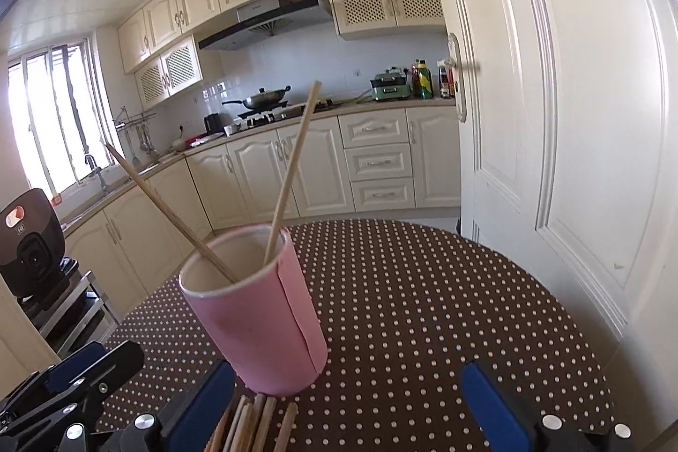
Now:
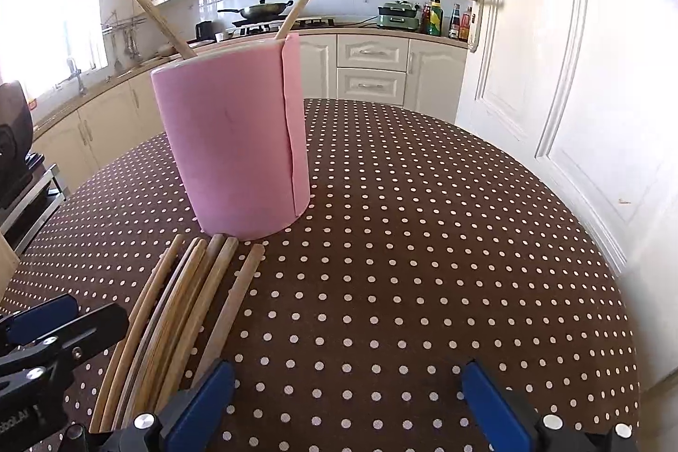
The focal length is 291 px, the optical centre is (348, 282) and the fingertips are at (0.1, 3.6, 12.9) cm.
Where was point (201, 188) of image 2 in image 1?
[240, 364]
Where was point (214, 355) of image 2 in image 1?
out of view
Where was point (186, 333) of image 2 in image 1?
out of view
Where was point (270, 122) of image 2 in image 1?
[282, 323]
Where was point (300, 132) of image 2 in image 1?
[308, 317]
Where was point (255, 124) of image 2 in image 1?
[270, 329]
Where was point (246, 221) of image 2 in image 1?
[279, 385]
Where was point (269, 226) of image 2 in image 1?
[298, 386]
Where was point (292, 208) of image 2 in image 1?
[313, 370]
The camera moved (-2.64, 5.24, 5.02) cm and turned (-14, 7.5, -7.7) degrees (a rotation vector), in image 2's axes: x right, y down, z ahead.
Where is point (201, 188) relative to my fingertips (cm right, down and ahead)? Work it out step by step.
Same point in image 1: (240, 364)
Lens distortion: too large to triangulate
Estimated depth ≈ 13.7 cm
Right of the camera ≈ -8.0 cm
Down from the camera ≈ -5.1 cm
Offset = (right, down, depth) - fingertips = (-8.0, -5.1, 13.7) - (0.1, 3.6, 12.9) = (-8.1, -8.7, 0.8) cm
Between the fingers? no
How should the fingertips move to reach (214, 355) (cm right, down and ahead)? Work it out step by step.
Same point in image 1: out of view, so can't triangulate
Estimated depth ≈ 11.2 cm
Right of the camera ≈ -5.7 cm
Down from the camera ≈ 3.1 cm
Offset = (right, down, depth) - fingertips = (-5.7, 3.1, 11.2) - (0.1, 3.6, 12.9) = (-5.8, -0.5, -1.7) cm
Between the fingers? no
